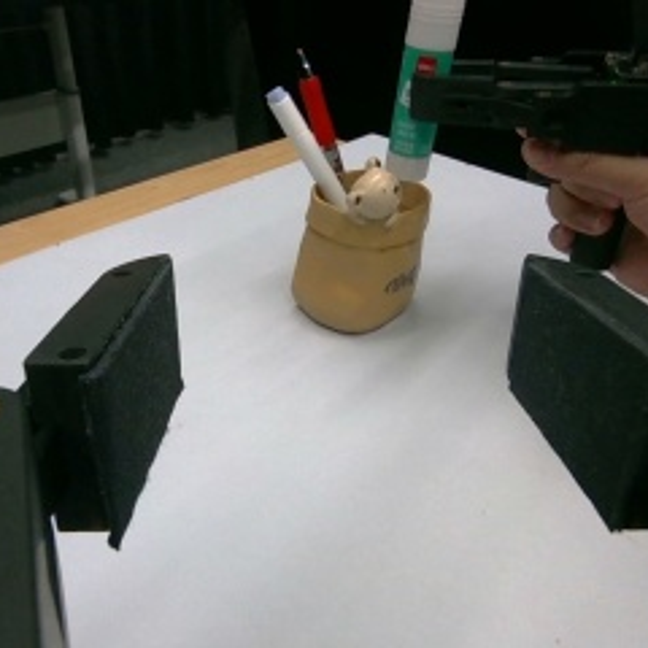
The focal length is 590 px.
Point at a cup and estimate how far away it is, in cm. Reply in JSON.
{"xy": [357, 257], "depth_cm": 33.8}
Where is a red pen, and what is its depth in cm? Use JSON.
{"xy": [311, 85], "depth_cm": 33.6}
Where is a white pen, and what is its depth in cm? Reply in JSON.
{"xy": [282, 106], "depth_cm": 33.9}
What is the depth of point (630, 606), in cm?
22.6
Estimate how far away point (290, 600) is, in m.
0.224
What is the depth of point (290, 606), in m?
0.223
